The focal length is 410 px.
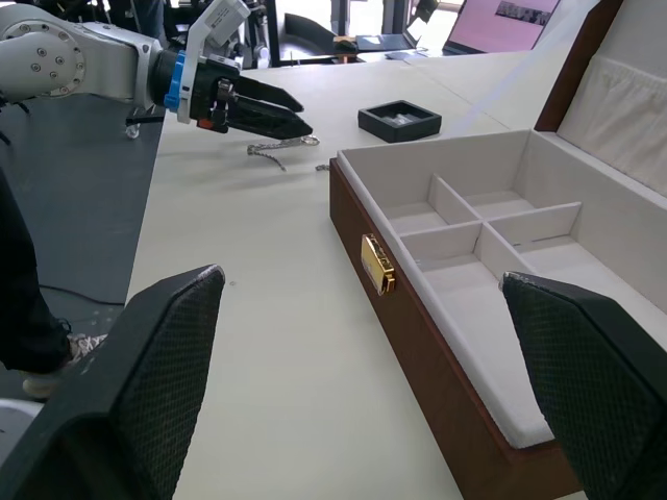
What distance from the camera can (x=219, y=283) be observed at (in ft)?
0.320

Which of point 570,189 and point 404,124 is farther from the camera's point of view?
point 404,124

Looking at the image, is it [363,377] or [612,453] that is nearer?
[612,453]

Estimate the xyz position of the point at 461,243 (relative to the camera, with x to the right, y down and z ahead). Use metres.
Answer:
(0.085, -0.004, 0.267)

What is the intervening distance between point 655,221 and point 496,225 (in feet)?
0.286

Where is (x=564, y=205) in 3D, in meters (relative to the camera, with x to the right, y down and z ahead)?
(0.159, -0.030, 0.276)

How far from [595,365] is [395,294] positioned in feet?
0.453

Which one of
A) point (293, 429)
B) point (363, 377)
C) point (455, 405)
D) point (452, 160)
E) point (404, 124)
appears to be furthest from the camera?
point (404, 124)

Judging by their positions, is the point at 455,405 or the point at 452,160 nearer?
the point at 455,405

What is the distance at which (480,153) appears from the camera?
1.047 ft

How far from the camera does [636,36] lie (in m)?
0.266

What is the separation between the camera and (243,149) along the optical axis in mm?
425

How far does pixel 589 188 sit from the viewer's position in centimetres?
27.4

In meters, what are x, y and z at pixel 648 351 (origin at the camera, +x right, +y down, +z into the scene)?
(0.050, 0.016, 0.064)

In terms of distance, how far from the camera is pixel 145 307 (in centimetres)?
7.2

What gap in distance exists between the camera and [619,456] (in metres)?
0.064

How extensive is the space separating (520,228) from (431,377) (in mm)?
147

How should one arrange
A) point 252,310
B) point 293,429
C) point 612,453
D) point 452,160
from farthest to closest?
point 452,160
point 252,310
point 293,429
point 612,453

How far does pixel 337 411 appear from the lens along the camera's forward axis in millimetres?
195

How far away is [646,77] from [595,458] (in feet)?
0.943

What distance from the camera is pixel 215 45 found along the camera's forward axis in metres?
0.366

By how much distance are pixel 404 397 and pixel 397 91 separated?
19.18 inches

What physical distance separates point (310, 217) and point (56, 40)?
0.247 metres
